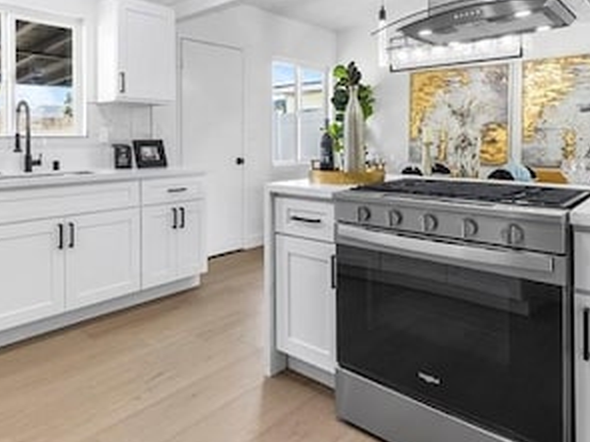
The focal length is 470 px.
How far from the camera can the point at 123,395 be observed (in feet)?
7.34

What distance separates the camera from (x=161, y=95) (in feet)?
11.9

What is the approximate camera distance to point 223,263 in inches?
184

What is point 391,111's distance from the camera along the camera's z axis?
582cm

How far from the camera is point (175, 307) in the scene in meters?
3.40

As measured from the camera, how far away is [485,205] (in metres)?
1.68

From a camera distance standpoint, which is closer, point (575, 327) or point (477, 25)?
point (575, 327)

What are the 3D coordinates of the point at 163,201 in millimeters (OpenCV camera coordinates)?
(-1003, -166, 3414)

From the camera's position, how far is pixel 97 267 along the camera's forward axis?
2.99 meters

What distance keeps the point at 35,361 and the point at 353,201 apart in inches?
74.7

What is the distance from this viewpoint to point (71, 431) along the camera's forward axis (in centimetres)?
196

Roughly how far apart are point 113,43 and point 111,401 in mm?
2465

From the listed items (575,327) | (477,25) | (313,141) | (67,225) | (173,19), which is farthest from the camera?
(313,141)

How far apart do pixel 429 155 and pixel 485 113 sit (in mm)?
2401

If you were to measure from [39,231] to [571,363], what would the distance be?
2.54 meters

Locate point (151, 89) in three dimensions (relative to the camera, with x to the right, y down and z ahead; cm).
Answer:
(-117, -106, 353)

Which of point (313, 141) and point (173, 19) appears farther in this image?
point (313, 141)

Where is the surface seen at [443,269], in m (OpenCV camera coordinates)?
(0.49, 0.14, 1.79)

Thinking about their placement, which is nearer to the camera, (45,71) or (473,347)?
(473,347)

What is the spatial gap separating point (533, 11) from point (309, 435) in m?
1.88

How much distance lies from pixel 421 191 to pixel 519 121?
3.42 metres

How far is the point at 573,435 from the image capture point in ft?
5.63

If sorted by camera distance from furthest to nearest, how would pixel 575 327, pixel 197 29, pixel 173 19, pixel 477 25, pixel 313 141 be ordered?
pixel 313 141
pixel 197 29
pixel 173 19
pixel 477 25
pixel 575 327
